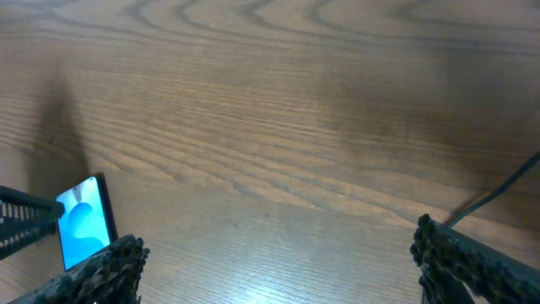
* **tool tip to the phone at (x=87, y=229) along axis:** 20.0 centimetres.
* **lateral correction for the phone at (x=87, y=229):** Left.
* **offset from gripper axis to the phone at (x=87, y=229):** Left by 23.1 centimetres, down by 16.4 centimetres.
